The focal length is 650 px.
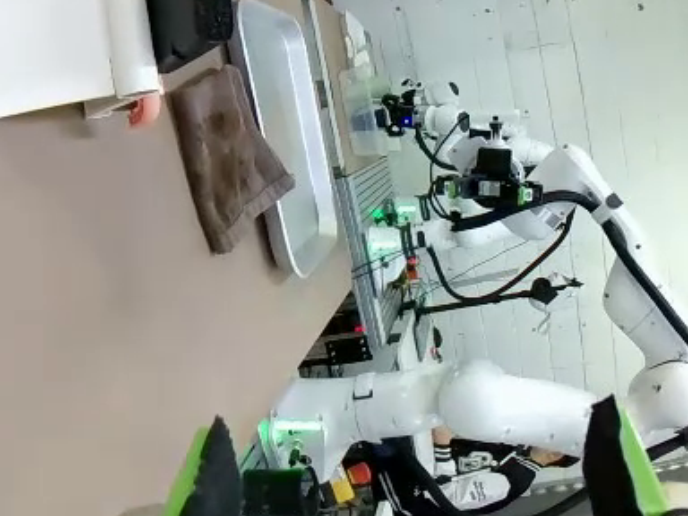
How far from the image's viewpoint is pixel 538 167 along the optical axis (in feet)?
3.279

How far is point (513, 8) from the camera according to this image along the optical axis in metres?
3.513

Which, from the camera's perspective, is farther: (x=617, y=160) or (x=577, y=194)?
(x=617, y=160)

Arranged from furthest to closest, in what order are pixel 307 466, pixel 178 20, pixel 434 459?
pixel 434 459 → pixel 307 466 → pixel 178 20

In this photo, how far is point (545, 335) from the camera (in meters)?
3.789

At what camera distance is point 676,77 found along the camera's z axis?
11.074ft

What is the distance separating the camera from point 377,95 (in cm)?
222.0

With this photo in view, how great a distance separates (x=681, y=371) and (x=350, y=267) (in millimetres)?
600

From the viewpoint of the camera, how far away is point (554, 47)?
3524 mm

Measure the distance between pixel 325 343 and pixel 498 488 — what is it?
100.8cm

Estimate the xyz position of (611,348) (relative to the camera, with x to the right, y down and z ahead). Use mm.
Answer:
(1624, 566, 3713)

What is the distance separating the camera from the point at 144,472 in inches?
17.76

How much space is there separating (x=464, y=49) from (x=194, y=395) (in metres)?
3.462

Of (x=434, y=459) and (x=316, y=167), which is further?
(x=434, y=459)

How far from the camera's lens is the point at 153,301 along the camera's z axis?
0.505 metres

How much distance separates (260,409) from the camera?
2.261 feet

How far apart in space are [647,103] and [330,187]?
3.114 m

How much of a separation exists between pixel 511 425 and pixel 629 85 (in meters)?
3.154

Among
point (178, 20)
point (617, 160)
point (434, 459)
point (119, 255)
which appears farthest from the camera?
point (617, 160)

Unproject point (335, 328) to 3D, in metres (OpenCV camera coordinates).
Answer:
(-0.028, 0.247, 2.260)

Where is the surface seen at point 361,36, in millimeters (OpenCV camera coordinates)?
(68, -912, 2580)

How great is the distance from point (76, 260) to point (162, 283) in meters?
0.115

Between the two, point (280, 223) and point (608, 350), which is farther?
point (608, 350)
